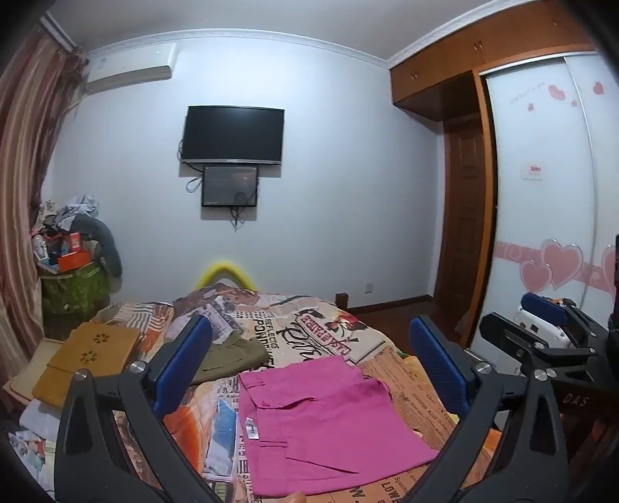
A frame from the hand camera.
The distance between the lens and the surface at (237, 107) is 1.5 m.
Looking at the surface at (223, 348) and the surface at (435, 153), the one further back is the surface at (435, 153).
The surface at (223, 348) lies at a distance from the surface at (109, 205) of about 1.6 m.
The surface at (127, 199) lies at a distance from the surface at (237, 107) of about 1.1 m.
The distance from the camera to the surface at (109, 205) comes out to 1.3 m.
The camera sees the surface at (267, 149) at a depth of 1.6 m.
